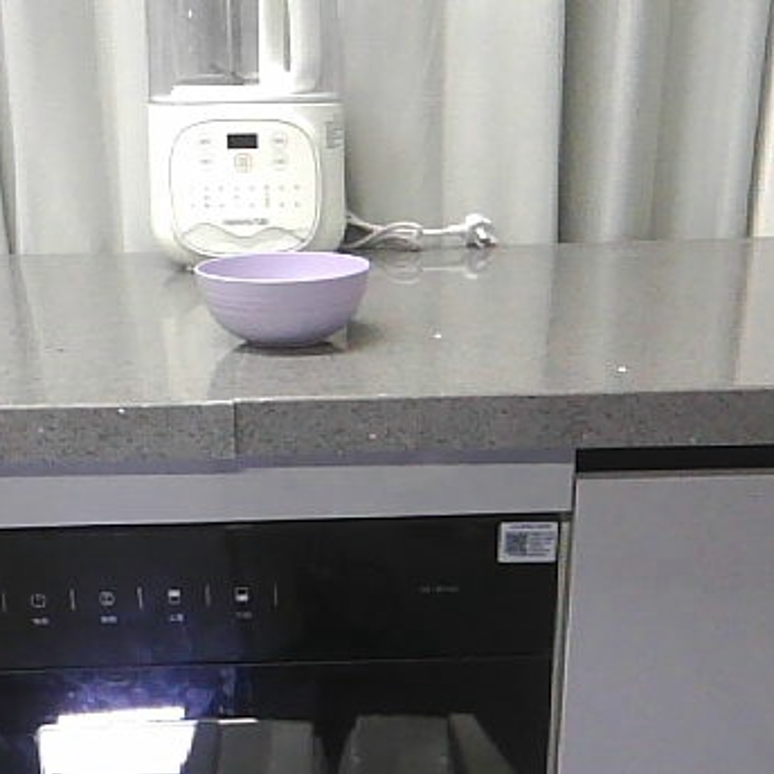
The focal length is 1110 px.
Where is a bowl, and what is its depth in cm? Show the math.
Pixel: (275, 298)
Edges: (203, 299), (361, 299)
Apparent span = 361 - 203 = 158 px
Real span: about 11.6 cm
Distance = focal length * real span / apparent span = 1110 * 11.6 / 158 = 81.5 cm
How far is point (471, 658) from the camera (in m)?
0.797
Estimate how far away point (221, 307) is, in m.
0.818
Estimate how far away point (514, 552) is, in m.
0.769
